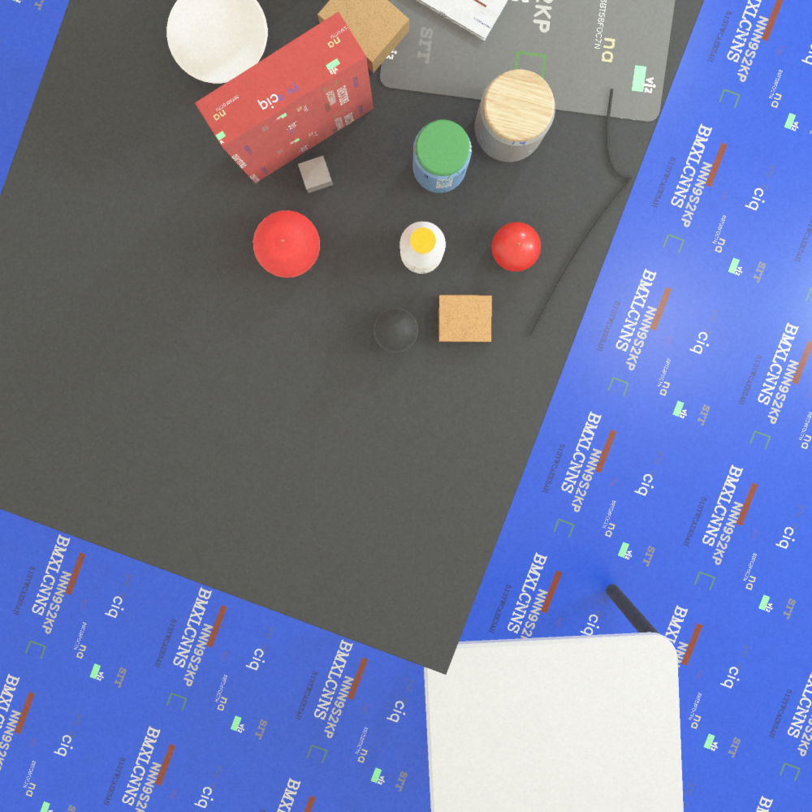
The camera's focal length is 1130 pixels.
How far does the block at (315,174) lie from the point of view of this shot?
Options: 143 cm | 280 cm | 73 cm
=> 143 cm
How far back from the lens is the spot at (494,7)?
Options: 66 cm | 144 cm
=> 144 cm
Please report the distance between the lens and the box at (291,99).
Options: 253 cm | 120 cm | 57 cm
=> 120 cm
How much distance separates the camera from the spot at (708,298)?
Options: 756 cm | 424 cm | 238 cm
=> 238 cm
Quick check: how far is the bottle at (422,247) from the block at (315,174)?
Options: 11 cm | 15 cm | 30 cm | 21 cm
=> 21 cm
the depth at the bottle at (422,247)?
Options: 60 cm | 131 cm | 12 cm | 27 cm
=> 131 cm
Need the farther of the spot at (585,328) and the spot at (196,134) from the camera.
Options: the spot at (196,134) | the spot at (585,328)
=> the spot at (585,328)
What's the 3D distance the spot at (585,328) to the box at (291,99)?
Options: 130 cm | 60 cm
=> 130 cm
